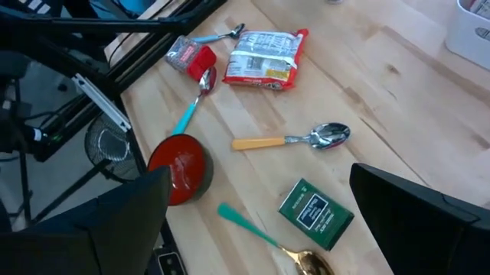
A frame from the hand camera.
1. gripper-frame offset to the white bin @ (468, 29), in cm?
The gripper should go 25.9 cm to the right, 7.1 cm up and 22.6 cm forward.
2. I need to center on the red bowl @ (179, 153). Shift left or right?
That's left.
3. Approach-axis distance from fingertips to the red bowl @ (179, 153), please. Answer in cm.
I'd say 28.9 cm.
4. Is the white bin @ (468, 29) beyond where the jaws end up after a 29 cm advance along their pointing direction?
no
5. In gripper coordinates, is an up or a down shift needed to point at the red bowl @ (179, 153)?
In the end effector's frame, pointing straight at the red bowl @ (179, 153) requires the gripper to move down.
